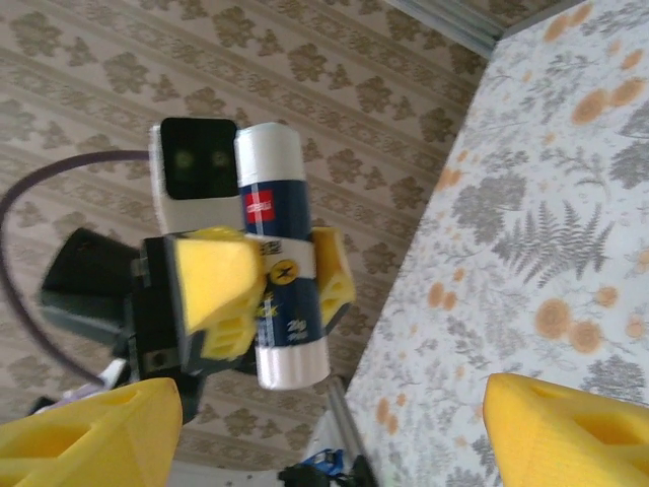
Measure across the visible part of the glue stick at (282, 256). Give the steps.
True size ≈ 9.1 cm
Endpoints: (269, 123), (295, 387)
Size in pixels = √((295 − 269)² + (387 − 123)²) = 265 px
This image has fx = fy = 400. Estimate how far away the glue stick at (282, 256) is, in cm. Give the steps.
Depth = focal length × true size / size in pixels = 400 × 9.1 / 265 = 13.7 cm
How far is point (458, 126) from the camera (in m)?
0.78
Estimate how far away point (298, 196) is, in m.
0.14
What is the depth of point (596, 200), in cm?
38.4
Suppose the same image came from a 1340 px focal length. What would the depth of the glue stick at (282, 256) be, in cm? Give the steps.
Depth = focal length × true size / size in pixels = 1340 × 9.1 / 265 = 46.0 cm
